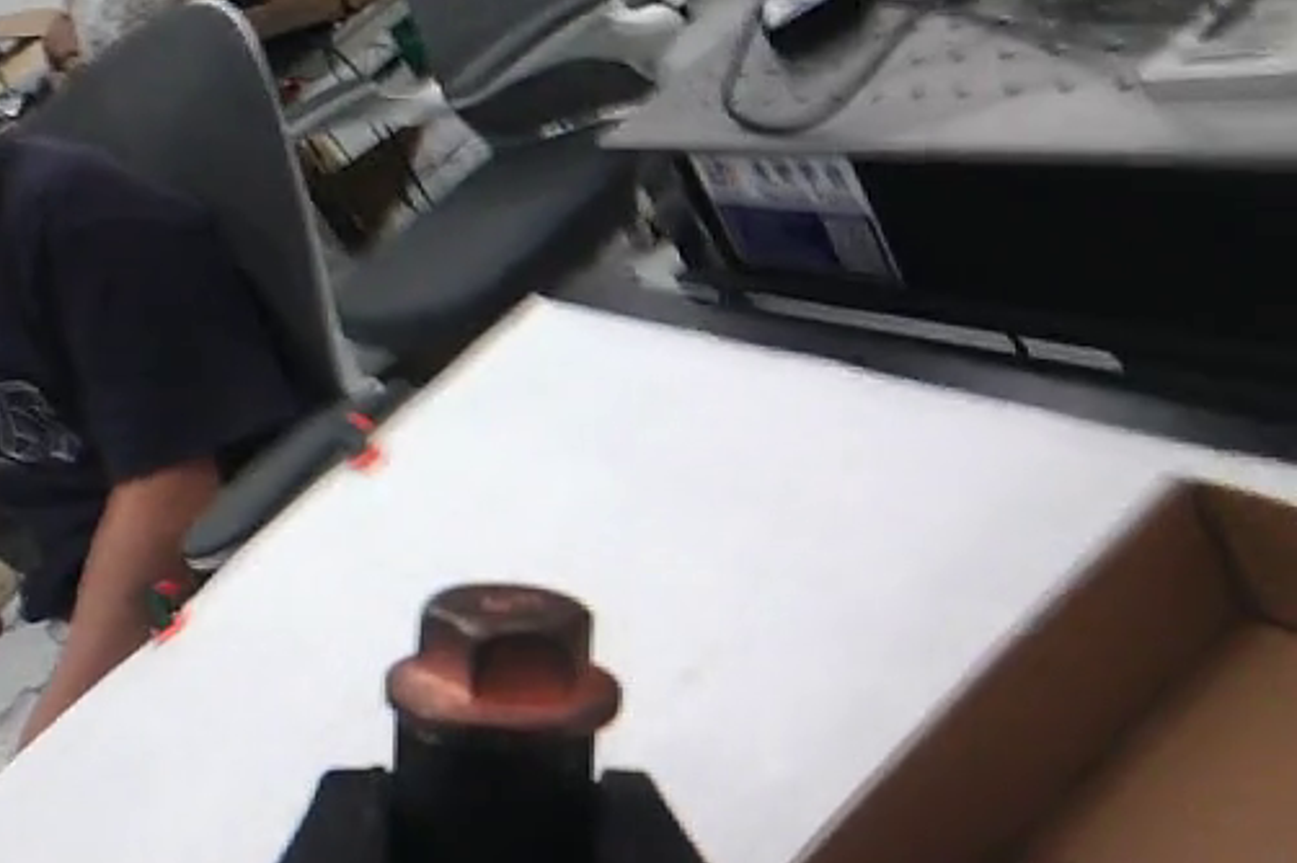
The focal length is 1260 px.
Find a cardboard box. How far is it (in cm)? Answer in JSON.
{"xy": [1122, 748], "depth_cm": 30.2}
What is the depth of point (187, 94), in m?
0.912
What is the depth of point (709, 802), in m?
0.373
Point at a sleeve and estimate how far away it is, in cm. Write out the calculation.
Location: (179, 375)
Edge pixels: (111, 215), (212, 456)
Span in pixels = √((212 − 111)² + (456 − 215)²) = 261 px
True span ≈ 17.9 cm
Depth = focal length × true span / span in pixels = 1260 × 17.9 / 261 = 86.4 cm
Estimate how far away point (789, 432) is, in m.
0.495
